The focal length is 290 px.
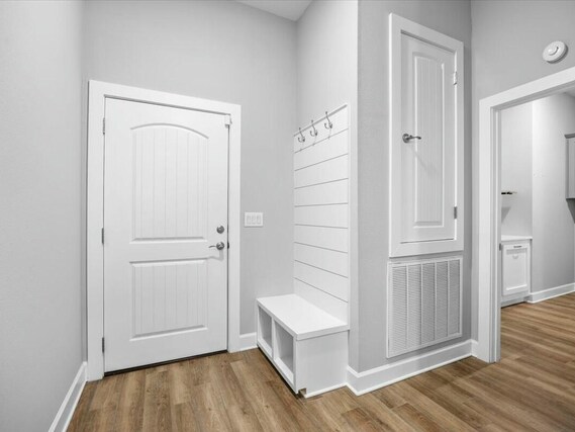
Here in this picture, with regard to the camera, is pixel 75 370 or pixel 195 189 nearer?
pixel 75 370

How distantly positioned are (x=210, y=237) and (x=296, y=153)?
1.08 metres

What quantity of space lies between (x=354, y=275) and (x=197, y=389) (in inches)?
50.0

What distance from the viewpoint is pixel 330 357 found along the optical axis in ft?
6.21

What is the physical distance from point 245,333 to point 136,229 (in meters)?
1.23

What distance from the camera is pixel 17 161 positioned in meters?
1.11

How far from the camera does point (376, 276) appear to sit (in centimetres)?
193

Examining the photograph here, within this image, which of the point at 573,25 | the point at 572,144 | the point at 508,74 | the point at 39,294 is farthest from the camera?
the point at 572,144

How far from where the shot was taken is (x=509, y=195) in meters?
4.11

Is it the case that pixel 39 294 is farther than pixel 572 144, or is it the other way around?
pixel 572 144

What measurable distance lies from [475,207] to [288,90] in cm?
192

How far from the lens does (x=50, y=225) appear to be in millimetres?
1438

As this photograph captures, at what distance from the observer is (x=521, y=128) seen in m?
3.99

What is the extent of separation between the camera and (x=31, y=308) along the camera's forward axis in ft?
3.98

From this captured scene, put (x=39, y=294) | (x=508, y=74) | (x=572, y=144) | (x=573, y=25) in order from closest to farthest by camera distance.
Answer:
(x=39, y=294)
(x=573, y=25)
(x=508, y=74)
(x=572, y=144)

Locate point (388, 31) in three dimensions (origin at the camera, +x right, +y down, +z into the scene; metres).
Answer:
(0.69, -1.25, 1.95)

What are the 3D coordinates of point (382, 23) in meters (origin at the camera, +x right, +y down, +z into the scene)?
(0.64, -1.29, 1.94)

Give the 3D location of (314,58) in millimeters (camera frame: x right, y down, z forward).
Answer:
(228, -1312, 2405)

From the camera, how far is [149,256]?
2181 mm

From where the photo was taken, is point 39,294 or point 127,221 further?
point 127,221

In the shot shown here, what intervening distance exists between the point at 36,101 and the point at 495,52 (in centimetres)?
293

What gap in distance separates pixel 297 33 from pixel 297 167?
4.19 ft

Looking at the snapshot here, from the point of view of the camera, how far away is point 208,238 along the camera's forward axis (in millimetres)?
2374
